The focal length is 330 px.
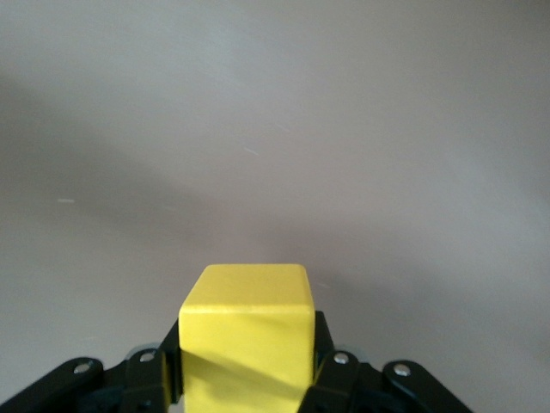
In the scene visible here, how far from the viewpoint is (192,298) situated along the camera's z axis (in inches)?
5.14

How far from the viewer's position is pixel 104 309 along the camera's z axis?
339 mm

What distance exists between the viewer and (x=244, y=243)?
1.028ft

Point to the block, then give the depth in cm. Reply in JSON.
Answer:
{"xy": [247, 335], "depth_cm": 12.2}

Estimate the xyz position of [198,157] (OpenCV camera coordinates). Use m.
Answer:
(-0.071, -0.046, 0.304)

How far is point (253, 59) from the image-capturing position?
0.935 feet

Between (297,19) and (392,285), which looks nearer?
(297,19)

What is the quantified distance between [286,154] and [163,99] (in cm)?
12.1

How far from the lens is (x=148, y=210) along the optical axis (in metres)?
0.316

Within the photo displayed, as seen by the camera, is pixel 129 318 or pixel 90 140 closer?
pixel 90 140

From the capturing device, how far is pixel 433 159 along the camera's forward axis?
0.938 feet

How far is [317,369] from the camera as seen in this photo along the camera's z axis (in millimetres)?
126

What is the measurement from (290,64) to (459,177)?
6.92 inches

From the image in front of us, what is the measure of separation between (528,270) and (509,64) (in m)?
0.179

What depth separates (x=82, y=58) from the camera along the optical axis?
298mm

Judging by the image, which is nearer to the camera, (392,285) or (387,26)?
(387,26)

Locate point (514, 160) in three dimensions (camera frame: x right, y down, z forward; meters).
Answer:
(0.202, -0.040, 0.280)

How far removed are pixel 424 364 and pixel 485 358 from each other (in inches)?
2.18
